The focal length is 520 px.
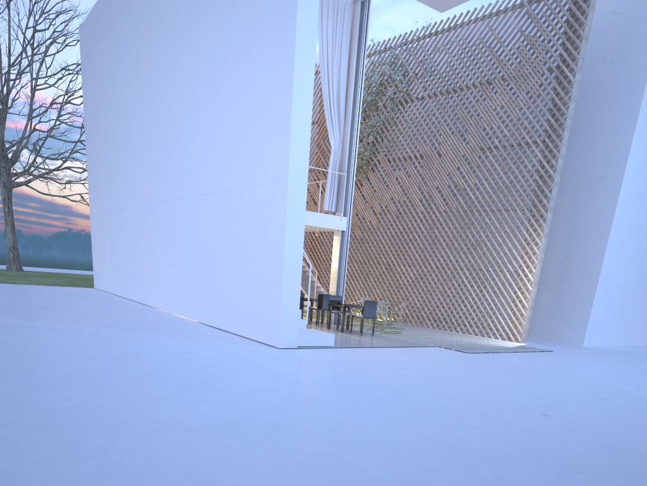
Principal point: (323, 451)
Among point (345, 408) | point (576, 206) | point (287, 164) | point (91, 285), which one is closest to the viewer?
point (345, 408)

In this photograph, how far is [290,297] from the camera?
184 inches

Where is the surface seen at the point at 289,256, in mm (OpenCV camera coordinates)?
(-295, -1704, 4533)

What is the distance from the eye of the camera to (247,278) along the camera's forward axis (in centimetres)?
510

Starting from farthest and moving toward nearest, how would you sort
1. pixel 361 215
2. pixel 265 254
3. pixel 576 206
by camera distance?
pixel 361 215 → pixel 576 206 → pixel 265 254

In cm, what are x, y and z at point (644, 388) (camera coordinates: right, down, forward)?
(270, -54, 437)

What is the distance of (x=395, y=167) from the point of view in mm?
8218

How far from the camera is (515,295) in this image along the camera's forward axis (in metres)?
7.12

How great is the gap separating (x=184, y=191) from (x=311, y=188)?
431 cm

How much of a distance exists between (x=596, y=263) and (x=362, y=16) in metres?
4.29

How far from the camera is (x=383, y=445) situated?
7.53 feet

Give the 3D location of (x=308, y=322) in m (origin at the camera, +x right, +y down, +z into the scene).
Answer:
(-0.21, -1.83, 7.34)

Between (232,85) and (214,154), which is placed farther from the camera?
(214,154)

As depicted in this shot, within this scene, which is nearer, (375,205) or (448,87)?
(448,87)

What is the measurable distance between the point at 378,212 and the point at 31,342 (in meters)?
6.38

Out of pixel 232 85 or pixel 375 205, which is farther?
pixel 375 205

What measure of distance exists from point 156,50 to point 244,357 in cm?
487

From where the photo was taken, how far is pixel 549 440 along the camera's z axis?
2.60 metres

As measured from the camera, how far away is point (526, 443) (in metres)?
2.51

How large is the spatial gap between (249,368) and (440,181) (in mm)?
5630

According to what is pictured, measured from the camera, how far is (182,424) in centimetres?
234

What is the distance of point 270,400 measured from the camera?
290 centimetres

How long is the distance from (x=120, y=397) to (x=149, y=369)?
795 millimetres
